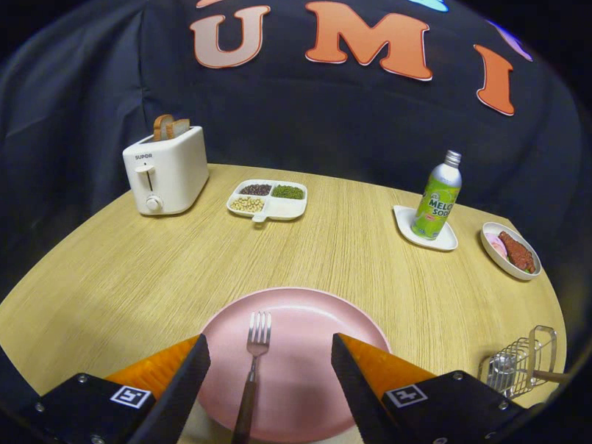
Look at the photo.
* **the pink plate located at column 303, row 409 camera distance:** 6 inches
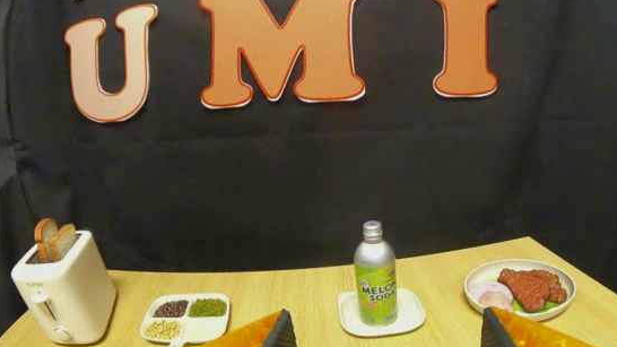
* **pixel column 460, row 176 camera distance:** 32 inches
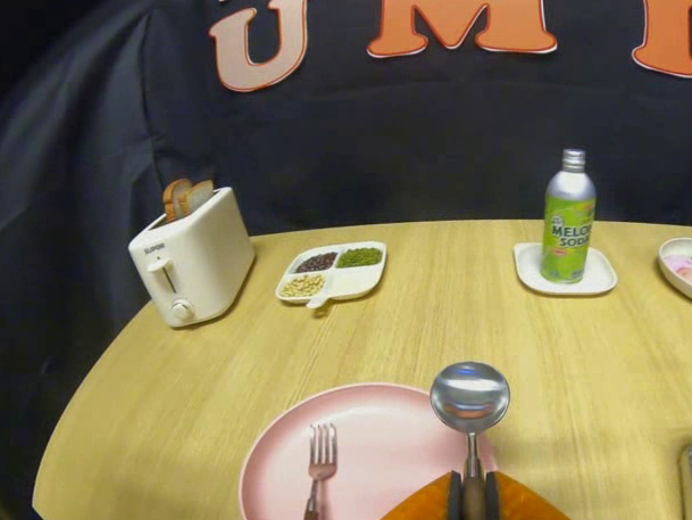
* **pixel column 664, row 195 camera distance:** 23 inches
